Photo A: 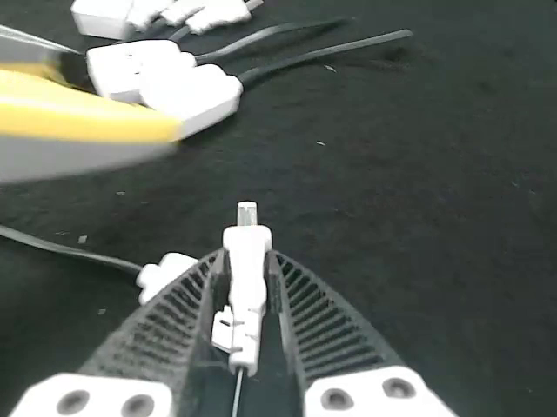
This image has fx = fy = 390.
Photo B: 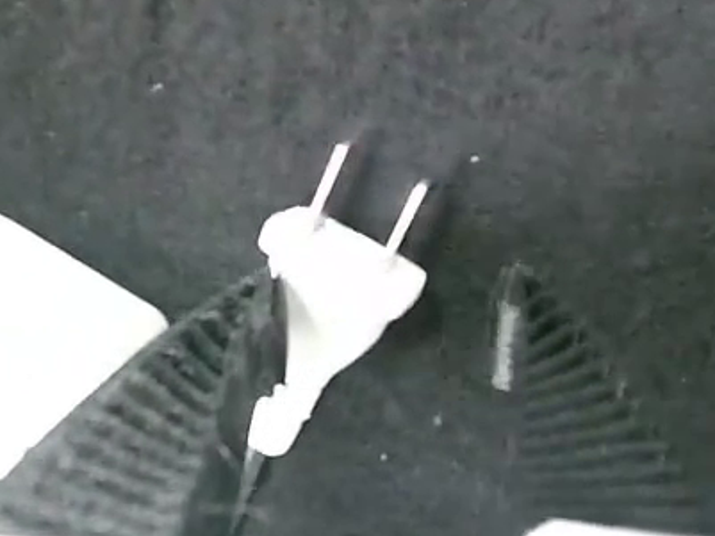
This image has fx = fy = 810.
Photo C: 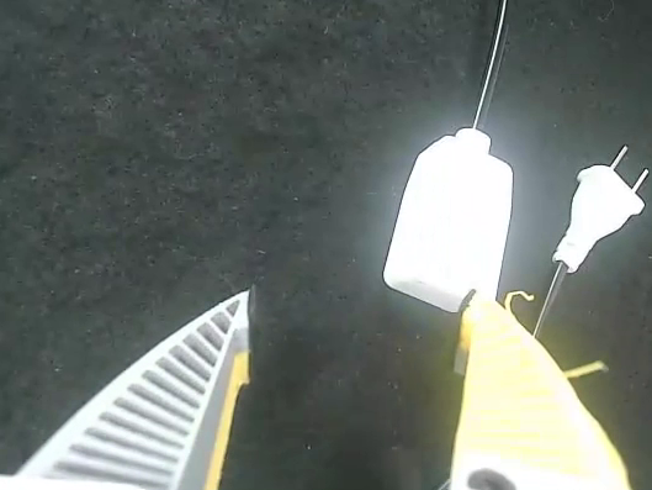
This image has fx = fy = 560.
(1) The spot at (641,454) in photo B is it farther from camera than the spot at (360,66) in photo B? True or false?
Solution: False.
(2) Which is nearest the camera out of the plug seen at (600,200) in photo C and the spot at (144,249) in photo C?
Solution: It's the spot at (144,249) in photo C.
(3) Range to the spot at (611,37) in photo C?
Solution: Roughly 9.5 inches from the viewpoint.
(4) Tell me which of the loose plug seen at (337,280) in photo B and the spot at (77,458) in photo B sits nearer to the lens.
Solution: Should be the spot at (77,458) in photo B.
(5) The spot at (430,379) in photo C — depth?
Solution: The spot at (430,379) in photo C sits about 6.9 inches away.
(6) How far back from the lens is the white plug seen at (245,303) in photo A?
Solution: 4.7 inches from the camera.
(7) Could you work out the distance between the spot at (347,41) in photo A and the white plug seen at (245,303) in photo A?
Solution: Roughly 8.6 inches in a straight line.
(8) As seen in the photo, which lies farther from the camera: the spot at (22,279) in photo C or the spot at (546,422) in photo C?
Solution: the spot at (22,279) in photo C
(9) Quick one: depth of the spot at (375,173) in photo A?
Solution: The camera is 9.1 inches from the spot at (375,173) in photo A.
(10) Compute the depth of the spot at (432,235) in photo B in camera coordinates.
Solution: Close to 4.8 inches.
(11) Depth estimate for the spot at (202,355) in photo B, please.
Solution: Approximately 4.1 inches.
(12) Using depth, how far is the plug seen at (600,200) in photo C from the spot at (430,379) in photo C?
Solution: I'd say 3.7 inches.
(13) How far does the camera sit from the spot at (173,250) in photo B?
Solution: The spot at (173,250) in photo B sits about 5.0 inches away.
